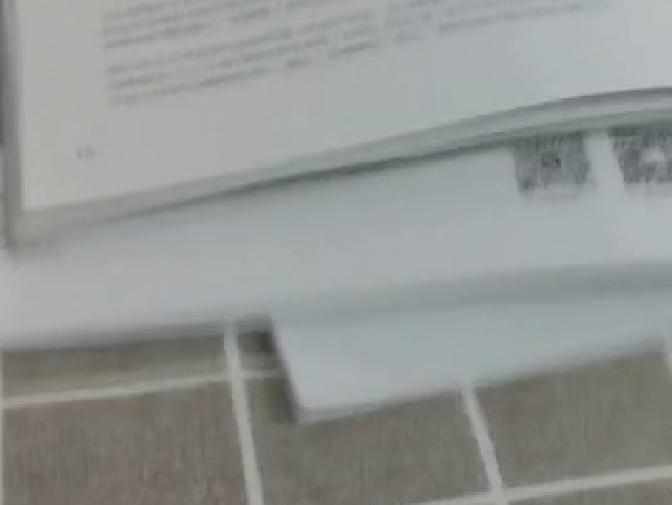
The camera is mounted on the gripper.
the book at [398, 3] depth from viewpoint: 31.7 cm
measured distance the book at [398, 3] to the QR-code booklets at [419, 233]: 6.3 cm
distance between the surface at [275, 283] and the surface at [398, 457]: 5.0 cm
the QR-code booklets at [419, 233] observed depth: 29.1 cm
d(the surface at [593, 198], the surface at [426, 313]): 5.0 cm
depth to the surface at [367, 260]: 28.7 cm
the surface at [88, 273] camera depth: 28.9 cm
